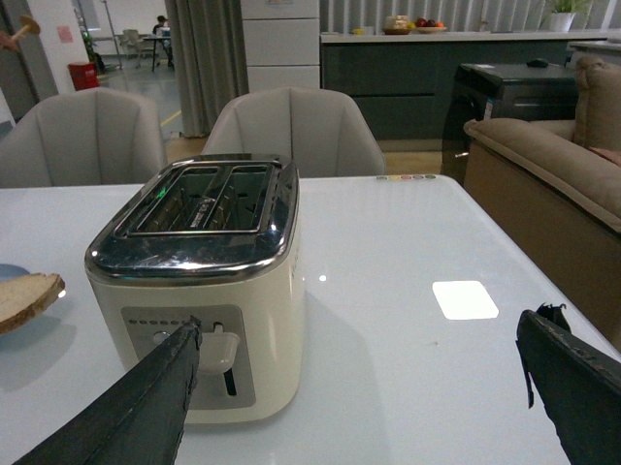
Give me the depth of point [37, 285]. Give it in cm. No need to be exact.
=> It's about 45 cm away.
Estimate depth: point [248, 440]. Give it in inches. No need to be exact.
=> About 14 in.
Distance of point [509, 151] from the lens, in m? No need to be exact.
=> 1.44 m, roughly.
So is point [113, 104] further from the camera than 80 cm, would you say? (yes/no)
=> yes
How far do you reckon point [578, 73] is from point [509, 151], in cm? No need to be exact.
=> About 56 cm.
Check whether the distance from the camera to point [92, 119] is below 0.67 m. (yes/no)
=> no
